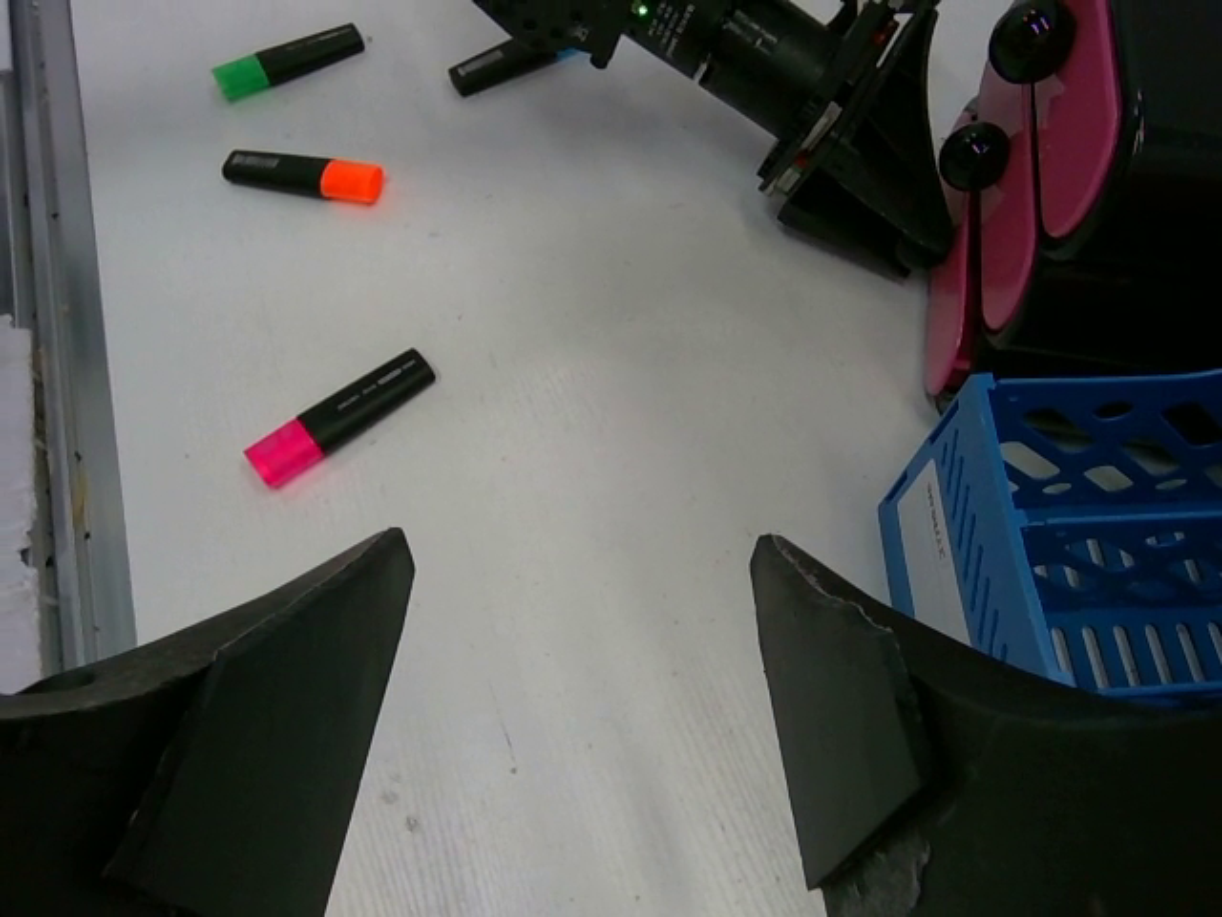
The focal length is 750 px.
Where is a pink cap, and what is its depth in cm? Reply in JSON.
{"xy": [287, 449], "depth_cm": 38.4}
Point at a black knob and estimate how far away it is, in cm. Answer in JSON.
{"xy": [1033, 37], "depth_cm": 28.7}
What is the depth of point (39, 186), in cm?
51.0
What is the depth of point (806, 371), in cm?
40.9
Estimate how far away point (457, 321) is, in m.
0.432
